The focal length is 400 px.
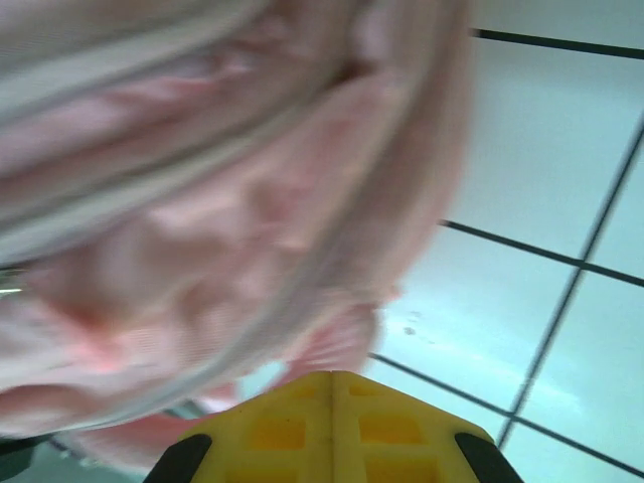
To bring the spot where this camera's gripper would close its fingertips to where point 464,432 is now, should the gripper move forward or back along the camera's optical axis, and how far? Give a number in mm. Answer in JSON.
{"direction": "back", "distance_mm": 30}

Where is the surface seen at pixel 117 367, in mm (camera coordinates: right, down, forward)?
(-62, 37, 121)

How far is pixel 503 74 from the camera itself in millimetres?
201

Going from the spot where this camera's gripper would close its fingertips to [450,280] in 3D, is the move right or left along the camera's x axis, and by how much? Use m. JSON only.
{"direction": "right", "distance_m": 0.074}

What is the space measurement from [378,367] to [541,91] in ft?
0.62

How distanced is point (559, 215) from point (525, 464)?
0.15m

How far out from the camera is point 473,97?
20.9 centimetres

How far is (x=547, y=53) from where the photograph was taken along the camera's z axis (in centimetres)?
19.2

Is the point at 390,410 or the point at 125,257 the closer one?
the point at 390,410

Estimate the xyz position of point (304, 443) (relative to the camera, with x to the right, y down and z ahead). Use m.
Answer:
(-0.003, 0.031, 0.062)

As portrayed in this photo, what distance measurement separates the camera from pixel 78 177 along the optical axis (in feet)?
0.34

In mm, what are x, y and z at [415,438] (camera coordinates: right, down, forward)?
(17, 35, 72)

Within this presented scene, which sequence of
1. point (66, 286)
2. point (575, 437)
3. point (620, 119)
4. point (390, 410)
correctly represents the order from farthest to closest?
point (575, 437) > point (620, 119) > point (66, 286) > point (390, 410)

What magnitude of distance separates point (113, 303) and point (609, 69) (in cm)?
22.8

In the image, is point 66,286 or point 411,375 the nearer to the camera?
point 66,286

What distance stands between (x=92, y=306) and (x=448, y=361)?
0.669ft

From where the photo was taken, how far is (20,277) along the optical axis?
4.15 inches

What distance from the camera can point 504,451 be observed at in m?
0.24

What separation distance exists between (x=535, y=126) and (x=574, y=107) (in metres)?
0.02

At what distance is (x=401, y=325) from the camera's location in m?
0.25

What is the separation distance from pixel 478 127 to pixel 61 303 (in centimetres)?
20.2

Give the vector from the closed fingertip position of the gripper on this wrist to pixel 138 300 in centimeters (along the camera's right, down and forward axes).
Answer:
(-5.6, -1.8, 2.2)

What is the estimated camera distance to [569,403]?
0.22 metres

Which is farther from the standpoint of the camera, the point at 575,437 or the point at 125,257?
the point at 575,437

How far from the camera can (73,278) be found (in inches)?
4.34

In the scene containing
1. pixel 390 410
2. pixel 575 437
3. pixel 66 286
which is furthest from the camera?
pixel 575 437

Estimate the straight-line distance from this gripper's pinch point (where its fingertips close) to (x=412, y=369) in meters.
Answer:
0.18
